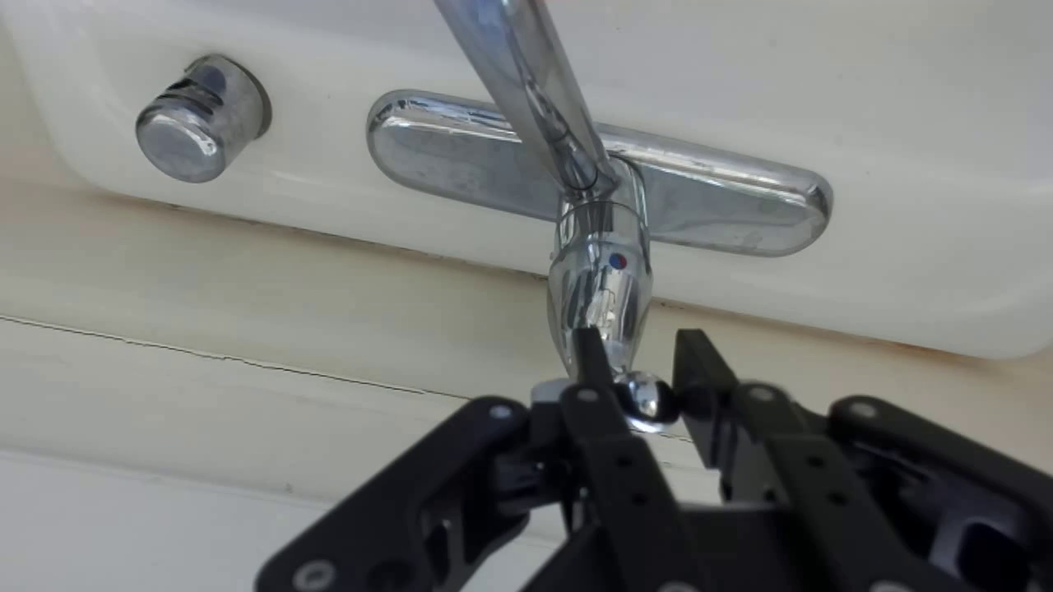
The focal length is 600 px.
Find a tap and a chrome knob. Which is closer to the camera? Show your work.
Tap: at (605, 275), depth ~ 25.0 cm
Chrome knob: at (198, 118), depth ~ 28.3 cm
Compare the depths: 25.0 < 28.3
Closer to the camera: tap
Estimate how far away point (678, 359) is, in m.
0.165
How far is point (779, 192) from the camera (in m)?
0.333
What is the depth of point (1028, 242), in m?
0.355
